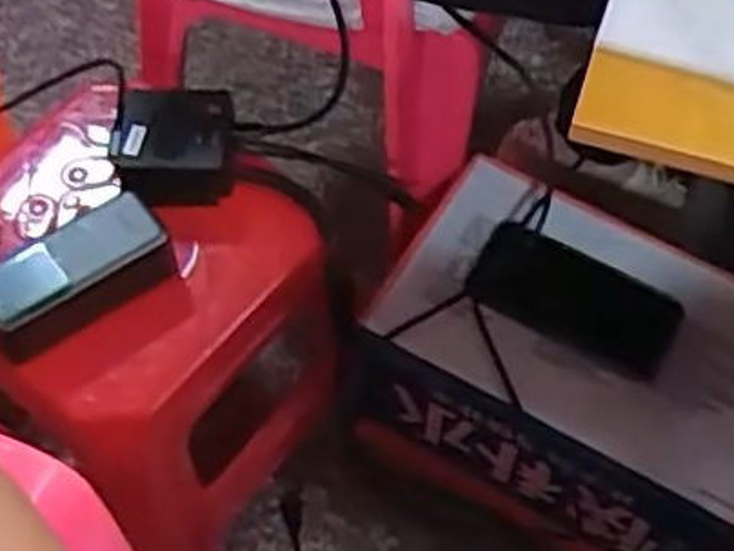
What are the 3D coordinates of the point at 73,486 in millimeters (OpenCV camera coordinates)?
(-127, 91, 480)

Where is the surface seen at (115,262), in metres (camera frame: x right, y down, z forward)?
(-0.167, -0.009, 0.731)

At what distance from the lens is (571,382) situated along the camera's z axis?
2.709 feet

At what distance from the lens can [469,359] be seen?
83.4cm

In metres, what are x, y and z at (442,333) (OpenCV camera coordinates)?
(0.059, 0.045, 0.843)

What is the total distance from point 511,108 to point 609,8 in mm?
514

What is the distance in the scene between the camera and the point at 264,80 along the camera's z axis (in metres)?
1.212

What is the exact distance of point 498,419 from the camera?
32.32 inches

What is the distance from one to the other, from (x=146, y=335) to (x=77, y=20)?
0.602 metres

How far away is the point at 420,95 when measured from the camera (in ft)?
2.838

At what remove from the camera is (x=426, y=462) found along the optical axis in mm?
949

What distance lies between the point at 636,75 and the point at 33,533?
39.3 centimetres

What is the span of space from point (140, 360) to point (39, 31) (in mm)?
637

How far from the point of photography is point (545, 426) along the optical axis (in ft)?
2.640

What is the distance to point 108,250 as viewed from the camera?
2.412 ft

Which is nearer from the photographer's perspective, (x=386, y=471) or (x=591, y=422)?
(x=591, y=422)

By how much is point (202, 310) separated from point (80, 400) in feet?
0.349

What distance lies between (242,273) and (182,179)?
80mm

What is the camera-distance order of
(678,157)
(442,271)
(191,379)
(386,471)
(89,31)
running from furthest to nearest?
(89,31) > (386,471) > (442,271) > (191,379) > (678,157)

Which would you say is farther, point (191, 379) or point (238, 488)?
point (238, 488)

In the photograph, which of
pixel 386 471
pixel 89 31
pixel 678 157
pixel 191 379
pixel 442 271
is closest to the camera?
pixel 678 157

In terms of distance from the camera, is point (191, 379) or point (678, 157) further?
point (191, 379)

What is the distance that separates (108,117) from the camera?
2.776 feet
